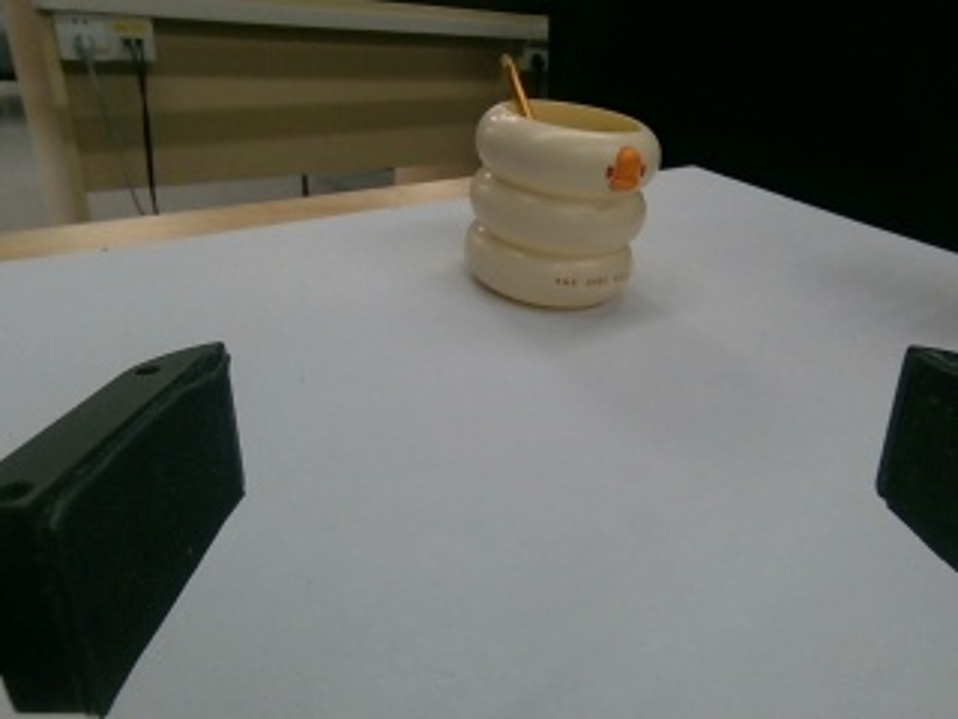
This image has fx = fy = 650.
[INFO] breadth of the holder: 9.9 centimetres
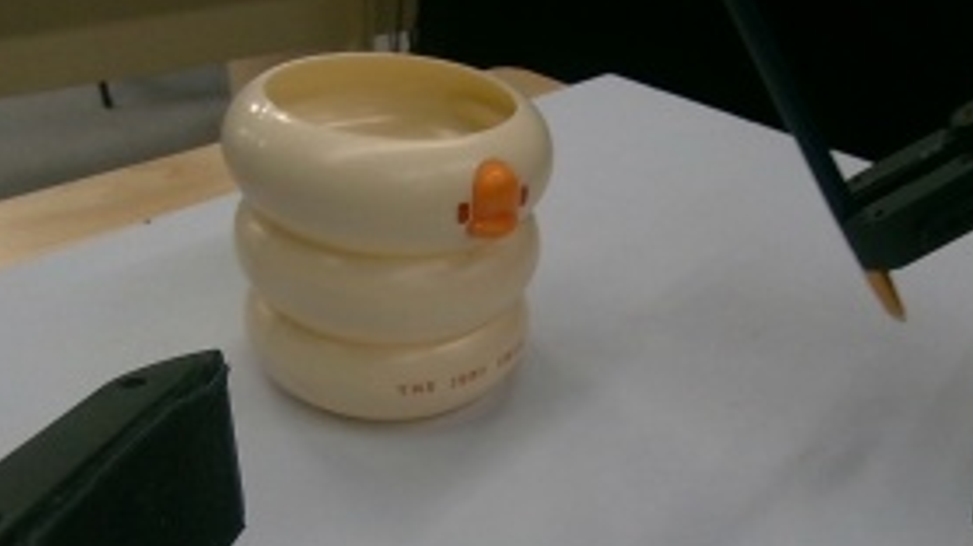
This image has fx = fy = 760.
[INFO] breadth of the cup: 9.7 centimetres
